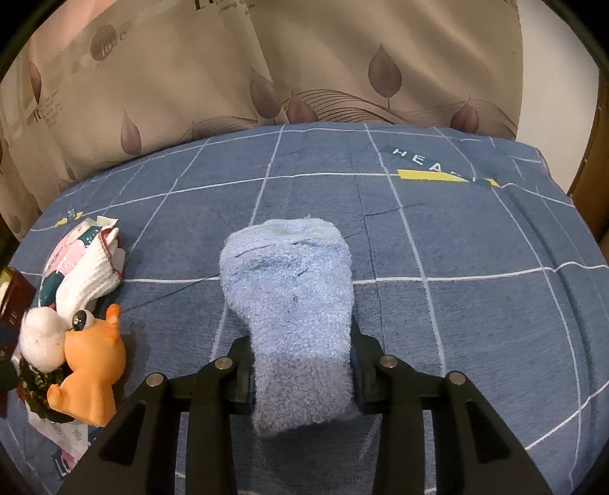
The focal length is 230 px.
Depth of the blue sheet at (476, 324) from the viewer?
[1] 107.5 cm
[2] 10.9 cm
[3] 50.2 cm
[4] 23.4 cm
2
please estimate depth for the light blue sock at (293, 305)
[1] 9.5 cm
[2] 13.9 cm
1
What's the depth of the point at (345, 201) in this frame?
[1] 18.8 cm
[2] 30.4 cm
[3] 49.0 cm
1
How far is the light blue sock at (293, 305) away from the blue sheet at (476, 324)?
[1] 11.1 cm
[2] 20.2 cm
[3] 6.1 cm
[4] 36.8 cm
1
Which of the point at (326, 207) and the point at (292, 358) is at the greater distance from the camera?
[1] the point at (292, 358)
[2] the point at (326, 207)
2
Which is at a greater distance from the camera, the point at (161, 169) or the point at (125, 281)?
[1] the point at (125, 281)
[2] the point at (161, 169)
2
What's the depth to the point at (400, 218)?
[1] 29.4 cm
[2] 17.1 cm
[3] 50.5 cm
2
